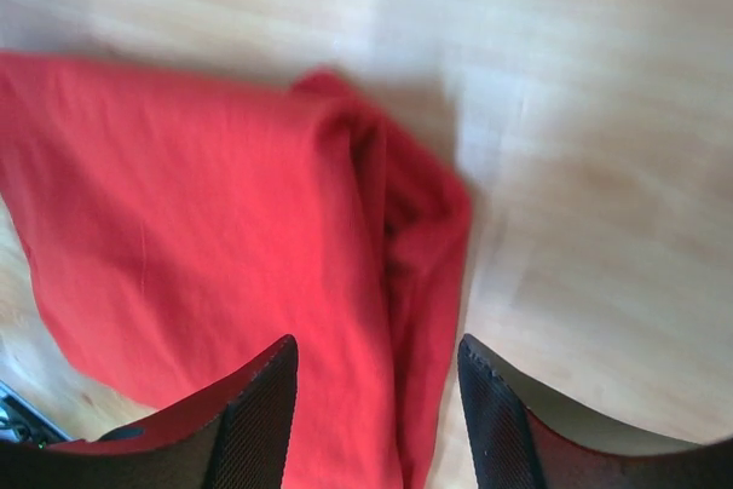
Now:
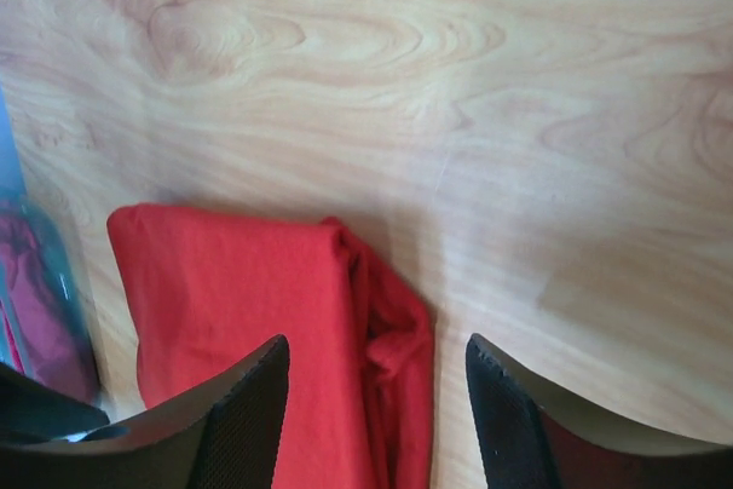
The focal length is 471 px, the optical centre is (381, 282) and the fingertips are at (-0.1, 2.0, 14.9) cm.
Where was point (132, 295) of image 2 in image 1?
[6, 188]
